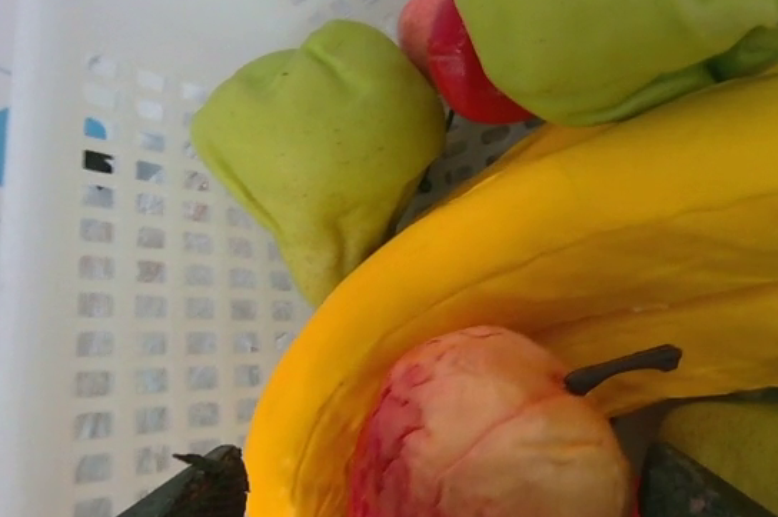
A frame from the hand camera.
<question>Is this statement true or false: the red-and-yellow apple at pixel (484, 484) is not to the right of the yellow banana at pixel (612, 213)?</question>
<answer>True</answer>
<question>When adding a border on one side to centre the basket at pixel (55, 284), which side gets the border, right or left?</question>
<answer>Left</answer>
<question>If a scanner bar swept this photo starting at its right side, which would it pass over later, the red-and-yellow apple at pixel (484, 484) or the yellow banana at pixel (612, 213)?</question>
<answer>The red-and-yellow apple</answer>
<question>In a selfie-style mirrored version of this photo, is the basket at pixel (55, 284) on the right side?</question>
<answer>Yes</answer>
